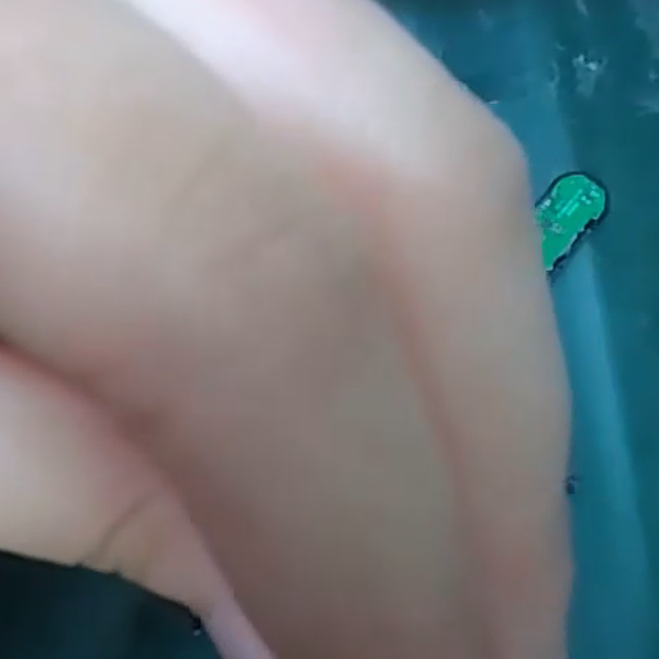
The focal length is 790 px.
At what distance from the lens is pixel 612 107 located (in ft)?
0.87

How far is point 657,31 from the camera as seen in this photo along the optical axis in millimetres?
269

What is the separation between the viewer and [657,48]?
10.55 inches

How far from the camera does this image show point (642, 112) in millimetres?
266

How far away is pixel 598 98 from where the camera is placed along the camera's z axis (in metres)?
0.27

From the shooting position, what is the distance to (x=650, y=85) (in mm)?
267
